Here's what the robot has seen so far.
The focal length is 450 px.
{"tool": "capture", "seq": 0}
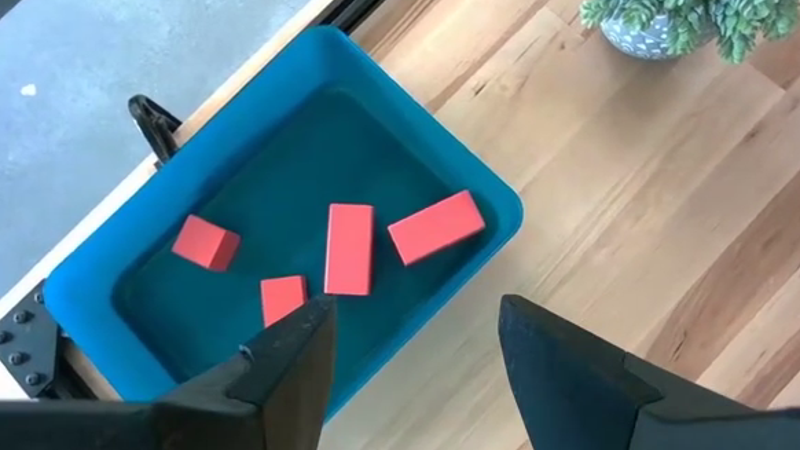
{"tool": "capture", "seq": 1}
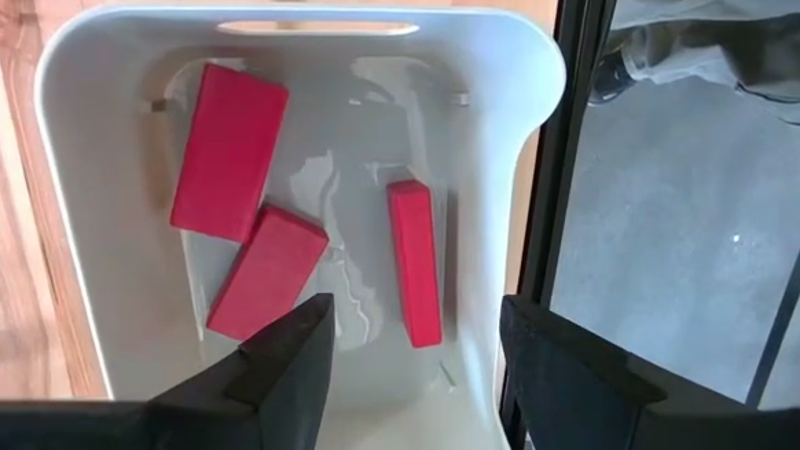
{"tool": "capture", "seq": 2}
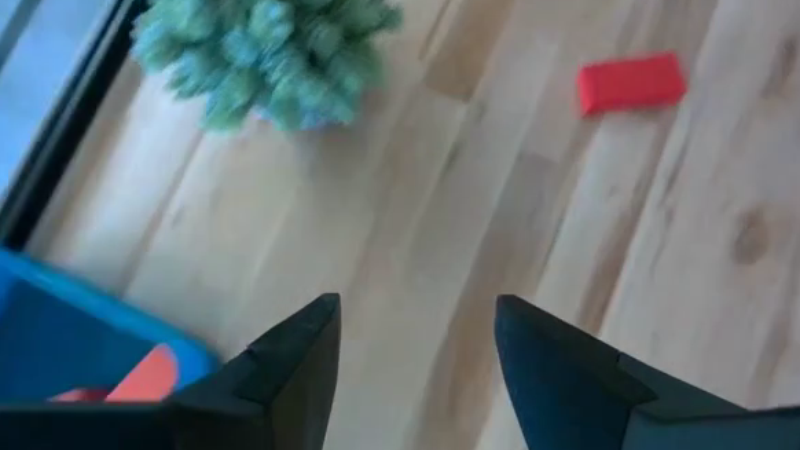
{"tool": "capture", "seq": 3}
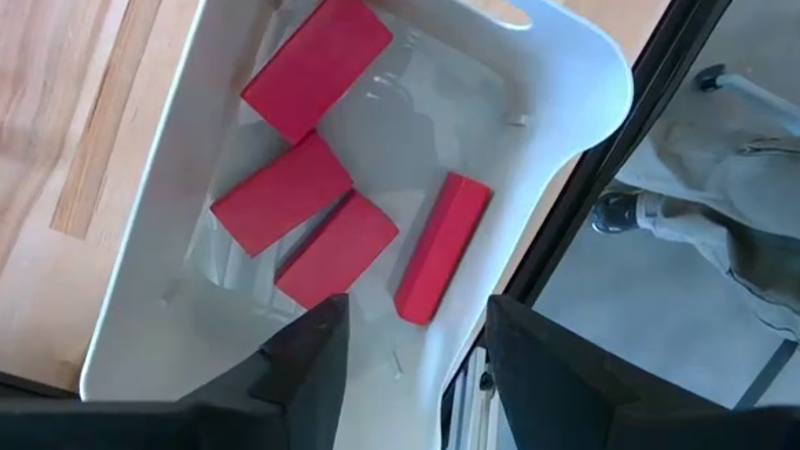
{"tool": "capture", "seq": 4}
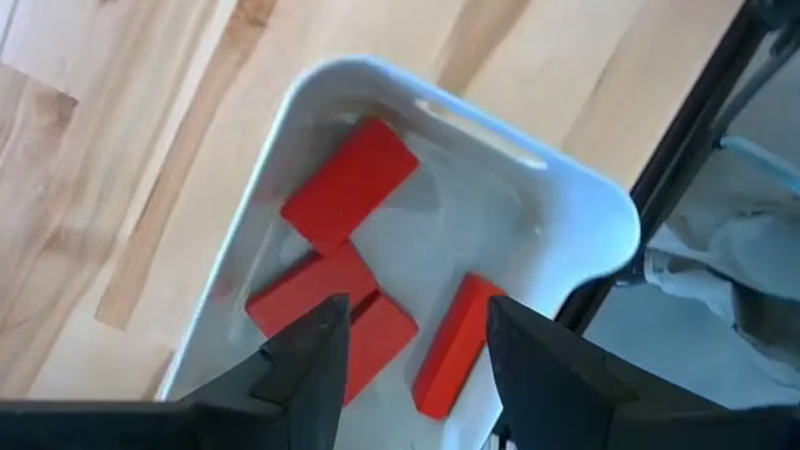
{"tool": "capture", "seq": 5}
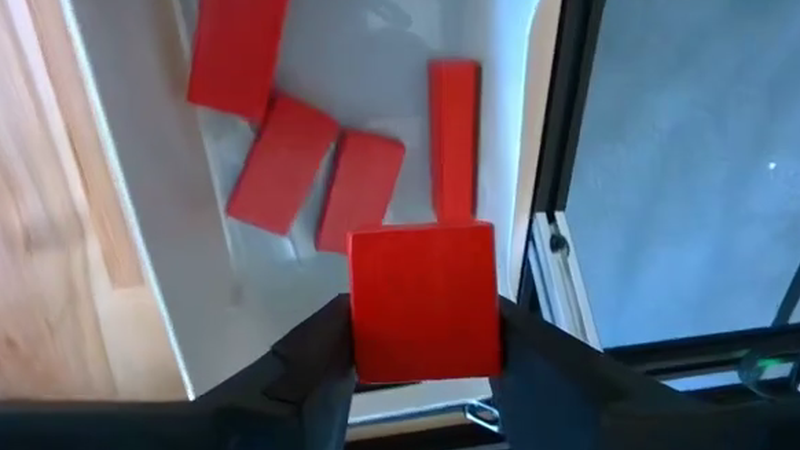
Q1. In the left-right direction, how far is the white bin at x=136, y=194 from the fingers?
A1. 8.6cm left.

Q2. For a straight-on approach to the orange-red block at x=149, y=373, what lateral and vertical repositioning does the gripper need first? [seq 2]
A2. 15.9cm left, 11.8cm down.

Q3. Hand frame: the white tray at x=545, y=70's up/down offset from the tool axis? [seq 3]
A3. 5.8cm up.

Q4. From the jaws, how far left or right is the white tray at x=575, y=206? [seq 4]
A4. 7.2cm right.

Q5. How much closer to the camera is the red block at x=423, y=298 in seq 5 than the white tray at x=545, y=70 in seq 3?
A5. 9.2cm.

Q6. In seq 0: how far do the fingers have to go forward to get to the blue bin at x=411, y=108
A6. About 20.0cm.

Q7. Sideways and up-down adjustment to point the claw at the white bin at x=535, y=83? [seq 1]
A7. 3.6cm right, 5.4cm up.

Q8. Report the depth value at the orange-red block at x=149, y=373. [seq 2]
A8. About 27.8cm.

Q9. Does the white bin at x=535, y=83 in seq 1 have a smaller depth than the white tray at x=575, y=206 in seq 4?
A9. Yep.

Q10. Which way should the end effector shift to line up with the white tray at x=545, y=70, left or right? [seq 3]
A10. Right.

